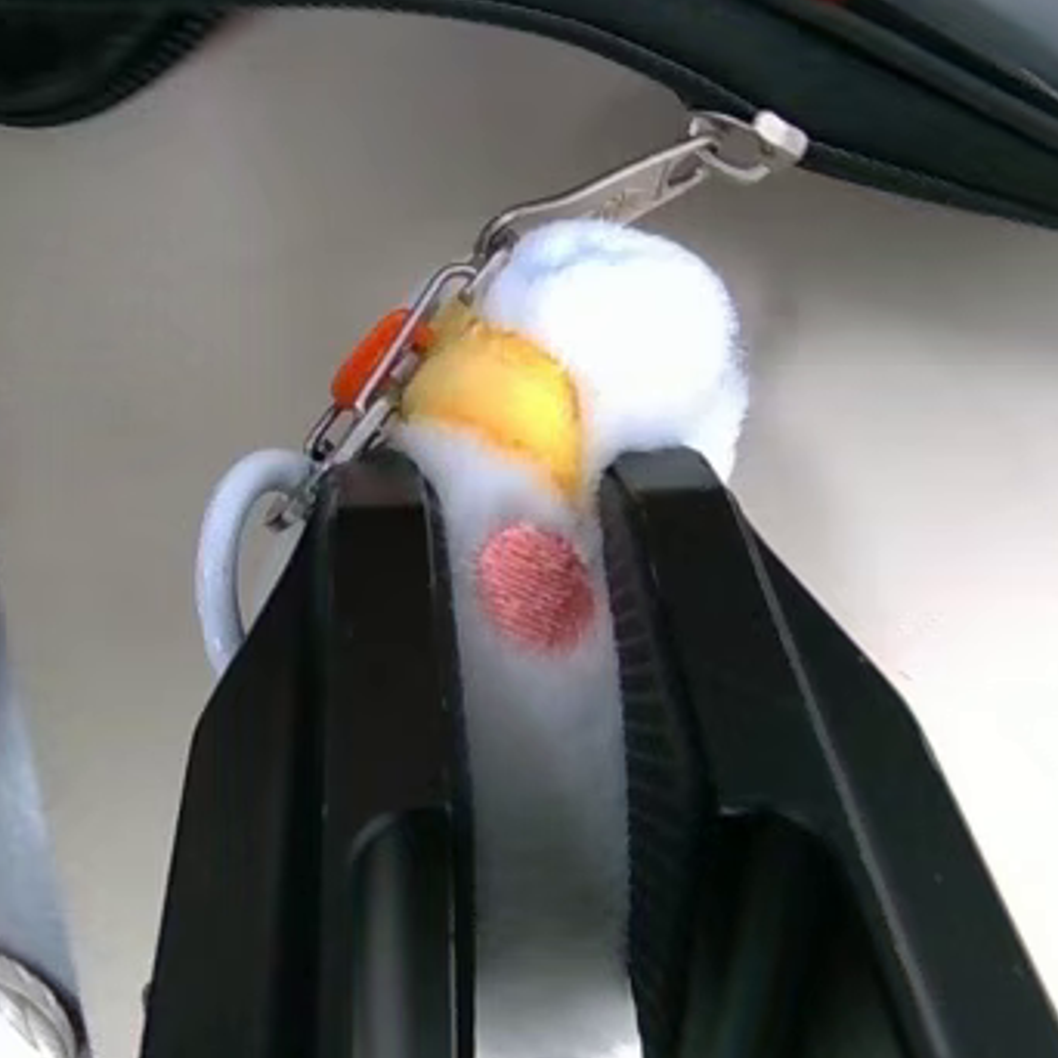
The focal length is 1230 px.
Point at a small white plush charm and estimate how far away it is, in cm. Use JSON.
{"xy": [592, 357], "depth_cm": 9.2}
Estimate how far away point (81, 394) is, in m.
0.16
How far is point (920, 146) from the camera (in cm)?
11.0
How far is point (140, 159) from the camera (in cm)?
15.4
